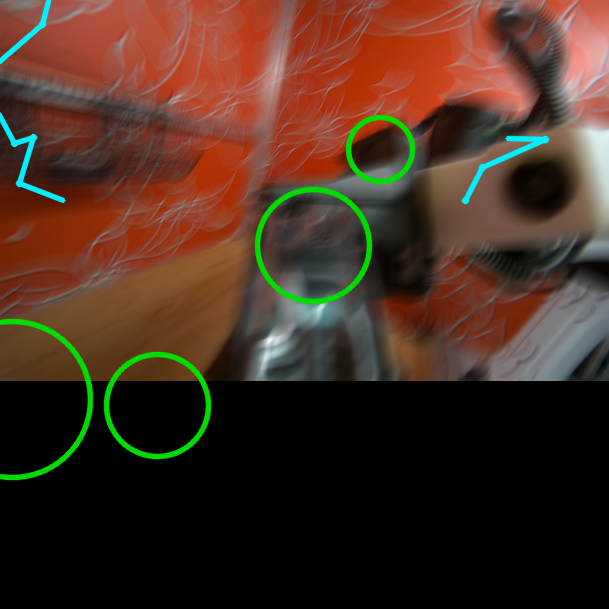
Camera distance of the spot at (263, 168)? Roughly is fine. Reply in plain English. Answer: Depth: 0.88 m.
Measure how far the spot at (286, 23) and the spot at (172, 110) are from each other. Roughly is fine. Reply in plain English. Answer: Roughly 0.53 m.
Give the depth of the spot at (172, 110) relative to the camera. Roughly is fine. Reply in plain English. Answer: It's about 0.55 m away.
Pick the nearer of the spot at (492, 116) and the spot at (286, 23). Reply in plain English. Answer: The spot at (492, 116), by the look of it.
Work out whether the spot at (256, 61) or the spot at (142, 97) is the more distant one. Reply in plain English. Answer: Farther: the spot at (256, 61)
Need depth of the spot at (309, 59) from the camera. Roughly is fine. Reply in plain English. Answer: I'd estimate 0.77 m.
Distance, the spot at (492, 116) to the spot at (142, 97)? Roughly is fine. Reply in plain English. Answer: About 0.63 m, straight-line.
